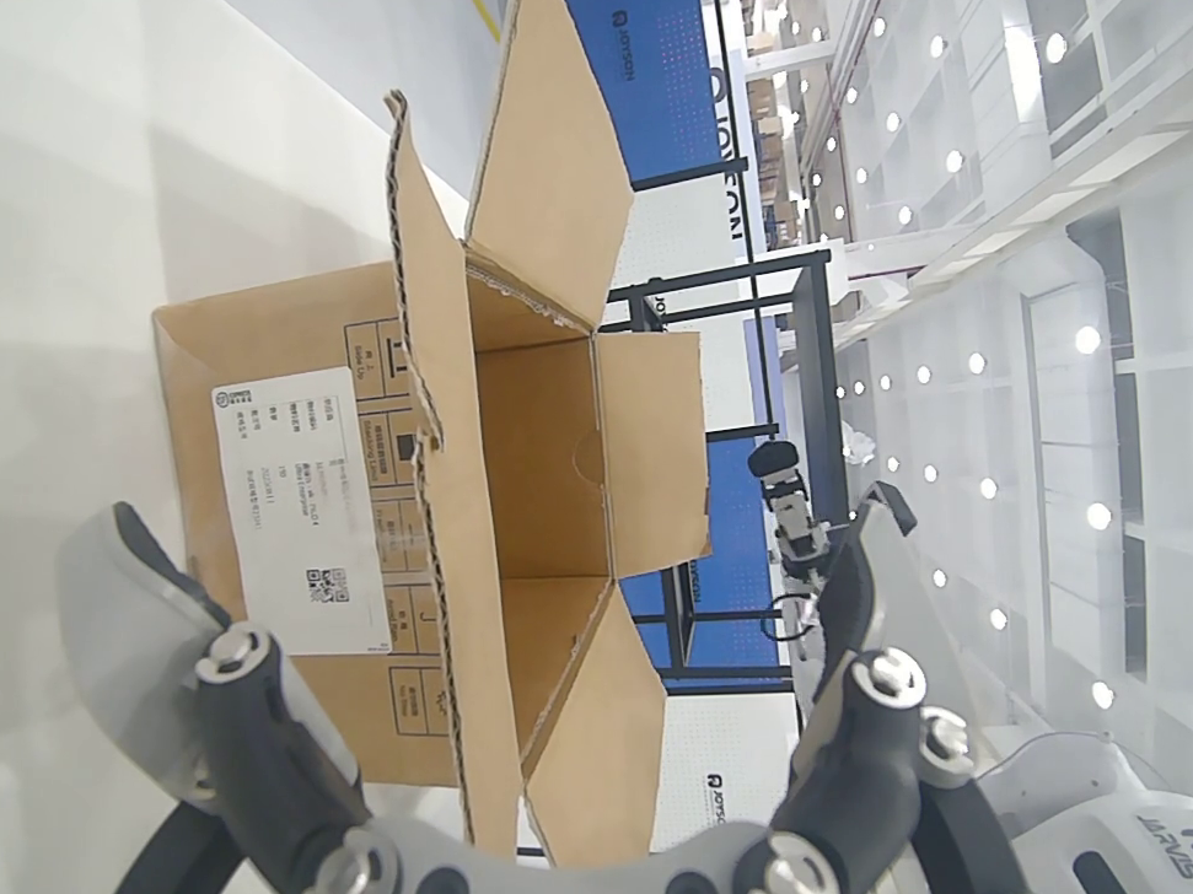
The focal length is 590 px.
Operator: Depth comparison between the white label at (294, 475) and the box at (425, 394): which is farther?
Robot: the white label
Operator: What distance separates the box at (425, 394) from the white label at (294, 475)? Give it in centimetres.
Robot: 17 centimetres
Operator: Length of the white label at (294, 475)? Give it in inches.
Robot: 5 inches
